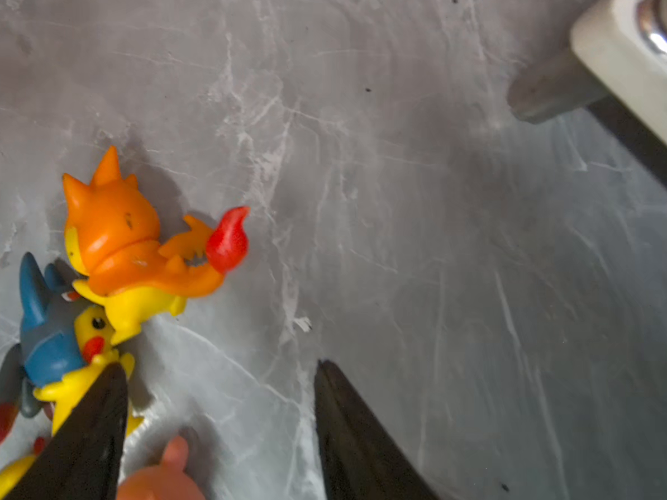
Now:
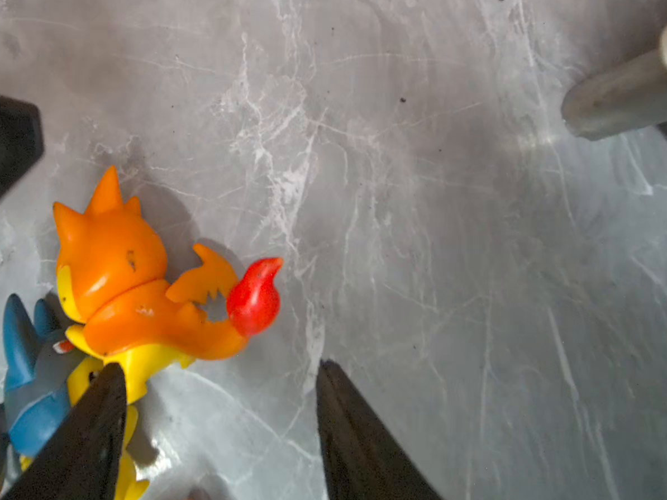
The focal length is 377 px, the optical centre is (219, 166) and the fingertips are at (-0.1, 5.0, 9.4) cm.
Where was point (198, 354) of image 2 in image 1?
[183, 291]
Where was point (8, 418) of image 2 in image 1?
[24, 353]
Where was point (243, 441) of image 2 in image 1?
[227, 386]
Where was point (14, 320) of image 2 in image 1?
[29, 272]
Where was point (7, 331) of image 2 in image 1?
[22, 281]
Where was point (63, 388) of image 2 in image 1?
[71, 328]
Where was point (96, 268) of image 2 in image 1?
[98, 227]
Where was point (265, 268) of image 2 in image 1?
[235, 214]
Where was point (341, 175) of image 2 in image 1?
[313, 156]
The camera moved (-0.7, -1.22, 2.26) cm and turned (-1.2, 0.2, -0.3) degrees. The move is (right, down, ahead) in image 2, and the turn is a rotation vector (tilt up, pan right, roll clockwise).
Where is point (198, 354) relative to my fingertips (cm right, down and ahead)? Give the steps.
In image 1: (183, 291)
Lens distortion: small
Corrected for the turn = (183, 291) rotated by (1.2, -0.2, 0.3) degrees = (181, 282)
Parallax in y = 282 − 354 = -72 px
Pixels from centre = 282 − 166 = 116 px
Depth = (focal length × move down − pixels from centre × move ahead) ÷ parallax = (377 × (-1.22) − 116 × 2.26) ÷ (-72) = (-459.94 − 262.16) ÷ (-72) = -722.1 ÷ (-72) = 10.0 cm
Right of the camera ≈ -0.6 cm
Down from the camera ≈ 4.7 cm
From the fingertips = (right, down, depth) − fingertips = (-0.6, 4.7, 10.0) − (-0.1, 5.0, 9.4) = (-0.5, -0.3, 0.6) cm
Would the fingertips close on that exact spot? maybe
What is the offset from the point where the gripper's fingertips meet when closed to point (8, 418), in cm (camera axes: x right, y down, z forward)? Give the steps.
In image 1: (24, 353)
Lens distortion: small
Corrected for the turn = (24, 353) rotated by (1.2, -0.2, 0.3) degrees = (23, 343)
Parallax in y = 343 − 418 = -75 px
Pixels from centre = 343 − 166 = 177 px
Depth = (focal length × move down − pixels from centre × move ahead) ÷ parallax = (377 × (-1.22) − 177 × 2.26) ÷ (-75) = (-459.94 − 400.02) ÷ (-75) = -859.96 ÷ (-75) = 11.5 cm
Right of the camera ≈ -6.4 cm
Down from the camera ≈ 7.2 cm
From the fingertips = (right, down, depth) − fingertips = (-6.4, 7.2, 11.5) − (-0.1, 5.0, 9.4) = (-6.3, 2.2, 2.1) cm
Would the fingertips close on that exact spot? no
